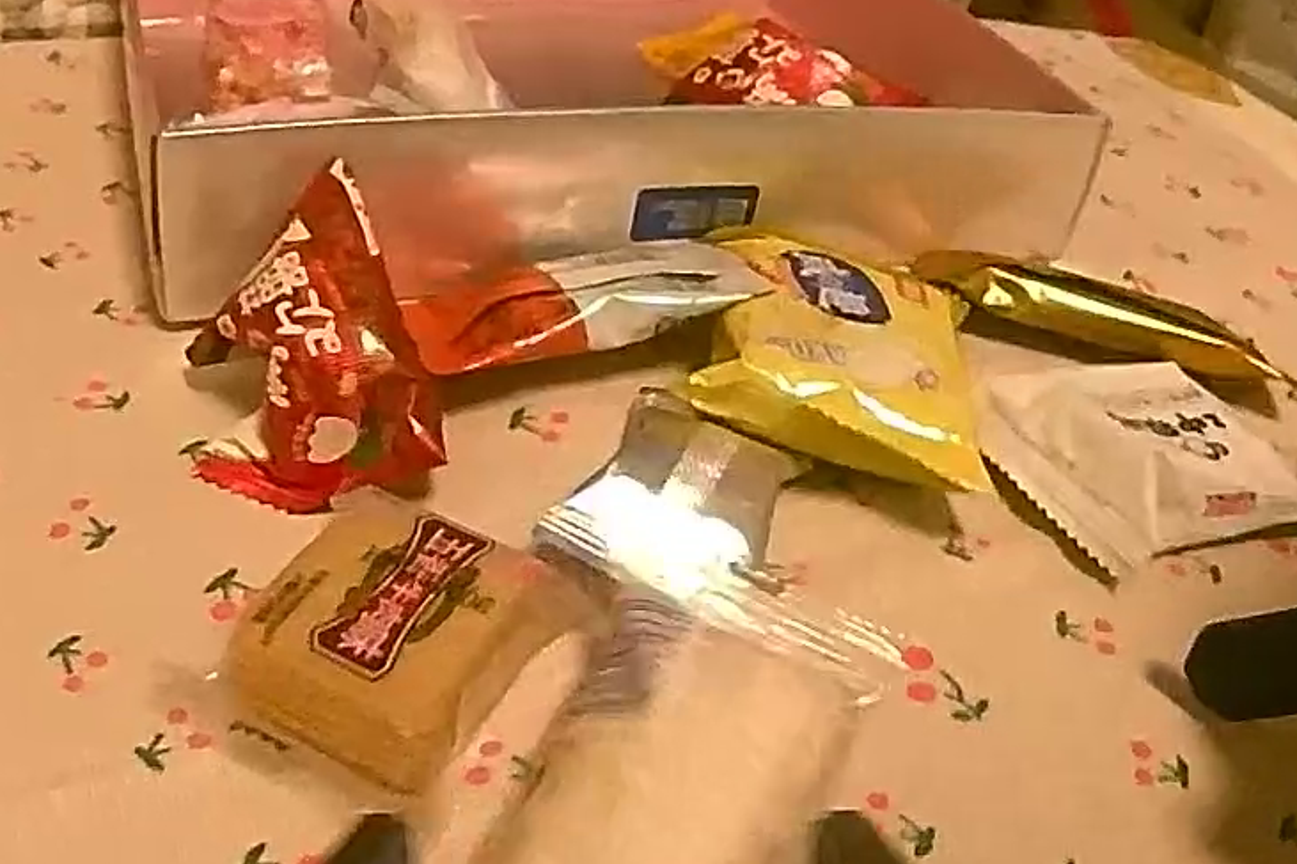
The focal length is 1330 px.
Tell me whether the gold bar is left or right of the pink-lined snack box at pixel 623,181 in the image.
right
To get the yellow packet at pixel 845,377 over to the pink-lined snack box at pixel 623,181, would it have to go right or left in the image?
left
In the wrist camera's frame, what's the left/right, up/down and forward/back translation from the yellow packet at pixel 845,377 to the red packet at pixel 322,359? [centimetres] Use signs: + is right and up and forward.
-9.9, +0.1, -2.0
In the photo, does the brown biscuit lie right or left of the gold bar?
left
